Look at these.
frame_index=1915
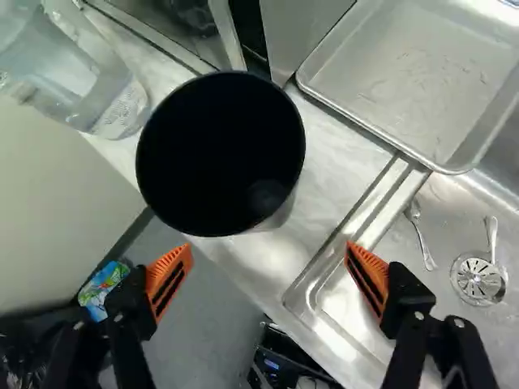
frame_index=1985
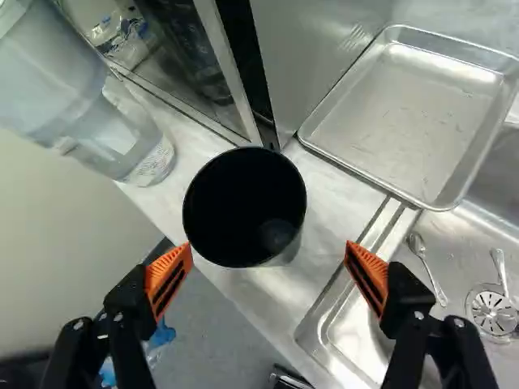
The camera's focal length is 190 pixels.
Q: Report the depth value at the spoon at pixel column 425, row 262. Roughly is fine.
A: Approximately 17 in
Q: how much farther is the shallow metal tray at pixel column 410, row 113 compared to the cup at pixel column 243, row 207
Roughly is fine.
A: Approximately 3 in
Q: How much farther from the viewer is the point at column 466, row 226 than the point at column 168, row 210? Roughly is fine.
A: Approximately 4 in
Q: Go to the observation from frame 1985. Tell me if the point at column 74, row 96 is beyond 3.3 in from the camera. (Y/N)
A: Y
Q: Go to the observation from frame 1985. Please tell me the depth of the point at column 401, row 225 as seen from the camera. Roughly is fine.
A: Approximately 10 in
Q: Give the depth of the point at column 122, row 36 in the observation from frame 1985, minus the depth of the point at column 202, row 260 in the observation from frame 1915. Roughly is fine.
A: -26 in
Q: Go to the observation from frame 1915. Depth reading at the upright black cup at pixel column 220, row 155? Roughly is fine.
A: Approximately 7 in
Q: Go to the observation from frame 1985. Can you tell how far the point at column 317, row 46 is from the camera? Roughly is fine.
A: Approximately 9 in
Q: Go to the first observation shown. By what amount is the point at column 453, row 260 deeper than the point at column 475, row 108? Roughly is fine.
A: Approximately 7 in
